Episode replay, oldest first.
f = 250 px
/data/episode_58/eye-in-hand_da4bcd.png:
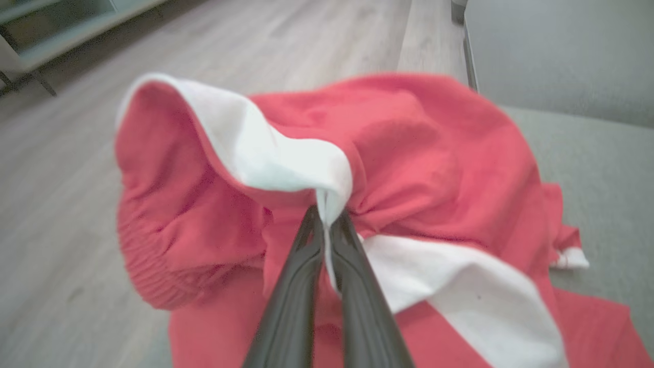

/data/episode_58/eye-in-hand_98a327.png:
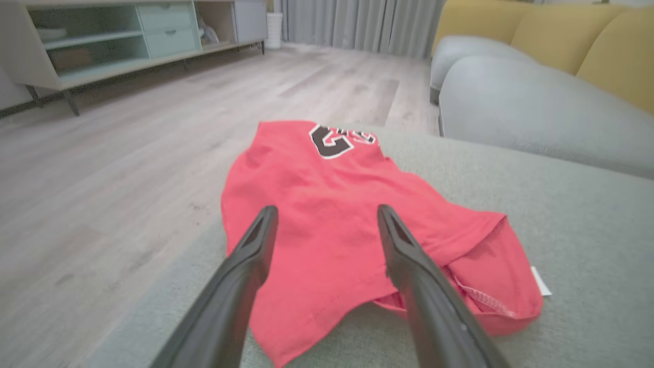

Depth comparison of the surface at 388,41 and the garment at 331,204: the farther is the surface at 388,41.
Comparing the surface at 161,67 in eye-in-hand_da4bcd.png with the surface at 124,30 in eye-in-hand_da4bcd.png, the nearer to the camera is the surface at 161,67 in eye-in-hand_da4bcd.png.
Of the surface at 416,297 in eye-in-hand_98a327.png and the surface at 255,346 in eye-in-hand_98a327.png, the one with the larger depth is the surface at 255,346 in eye-in-hand_98a327.png.
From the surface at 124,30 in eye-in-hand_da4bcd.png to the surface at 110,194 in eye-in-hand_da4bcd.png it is 179.1cm.
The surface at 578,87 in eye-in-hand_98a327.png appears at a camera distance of 84.3cm.
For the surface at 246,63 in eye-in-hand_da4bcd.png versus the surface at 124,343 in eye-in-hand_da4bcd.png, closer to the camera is the surface at 124,343 in eye-in-hand_da4bcd.png.
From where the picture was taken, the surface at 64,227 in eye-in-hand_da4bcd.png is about 71.0cm away.
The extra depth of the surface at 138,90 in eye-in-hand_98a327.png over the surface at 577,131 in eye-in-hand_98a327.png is 109.1cm.
